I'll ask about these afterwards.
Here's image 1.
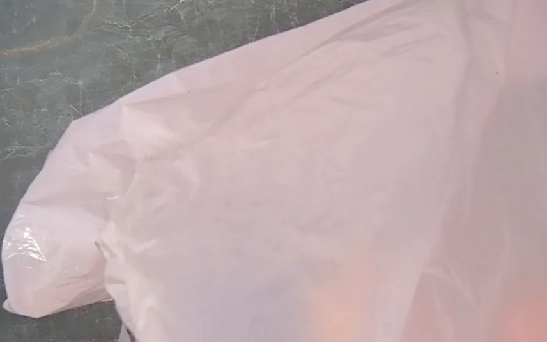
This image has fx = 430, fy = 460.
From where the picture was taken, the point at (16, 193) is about 378 mm away.
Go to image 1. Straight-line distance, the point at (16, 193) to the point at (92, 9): 161 mm.
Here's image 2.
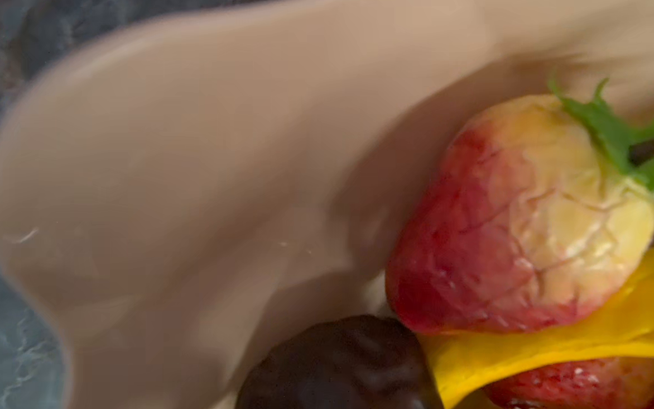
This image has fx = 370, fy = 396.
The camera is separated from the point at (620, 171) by 65 mm.
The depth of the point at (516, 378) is 121 mm.
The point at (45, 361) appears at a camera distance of 129 mm.
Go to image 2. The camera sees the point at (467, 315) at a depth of 80 mm.
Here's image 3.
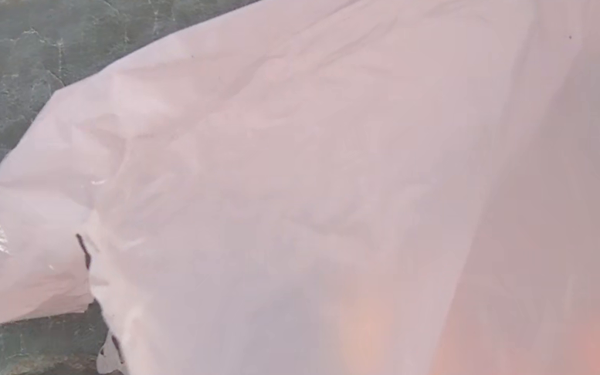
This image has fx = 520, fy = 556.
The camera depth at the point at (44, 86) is 369 mm.
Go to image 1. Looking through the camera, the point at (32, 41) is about 408 mm away.
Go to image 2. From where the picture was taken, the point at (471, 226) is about 75 mm away.
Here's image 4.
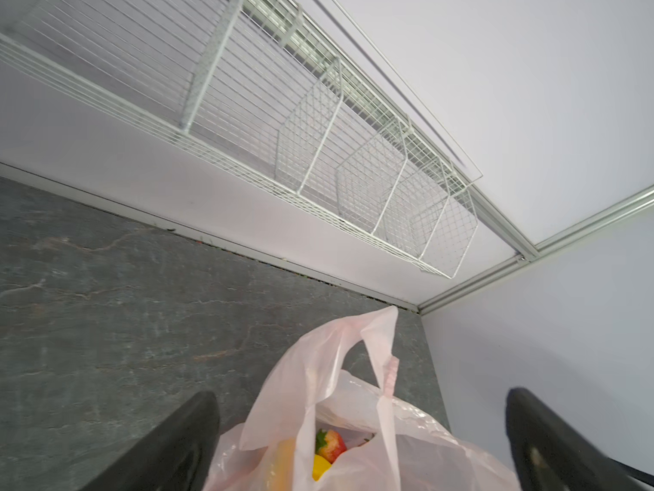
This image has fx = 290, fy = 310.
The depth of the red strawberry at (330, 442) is 478 mm.
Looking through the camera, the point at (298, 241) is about 638 mm away.
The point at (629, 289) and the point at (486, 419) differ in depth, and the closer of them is the point at (629, 289).
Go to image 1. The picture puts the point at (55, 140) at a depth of 381 mm.
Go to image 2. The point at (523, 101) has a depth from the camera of 73 mm.
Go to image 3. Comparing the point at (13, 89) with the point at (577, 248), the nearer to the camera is the point at (577, 248).
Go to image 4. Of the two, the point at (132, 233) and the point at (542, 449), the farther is the point at (132, 233).
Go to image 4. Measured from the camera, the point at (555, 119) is 439 mm away.
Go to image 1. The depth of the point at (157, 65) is 373 mm.
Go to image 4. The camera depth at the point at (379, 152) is 461 mm.
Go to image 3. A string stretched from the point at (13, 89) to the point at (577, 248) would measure 378 mm.
